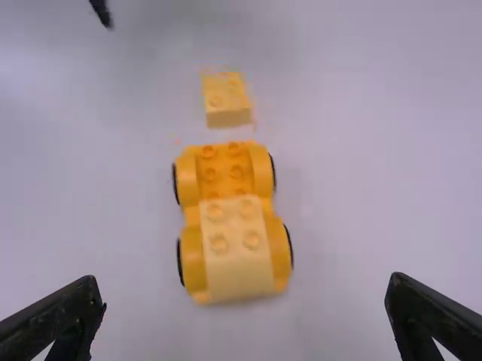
* **sideways offset of the yellow vehicle at (235, 252) from fingertips (centimetres):** 0.4 left
* **range to the pale yellow block at (233, 227) from gripper tips (centimetres):** 5.6
* **axial distance tip to the yellow vehicle at (235, 252) (centimetres):** 4.4
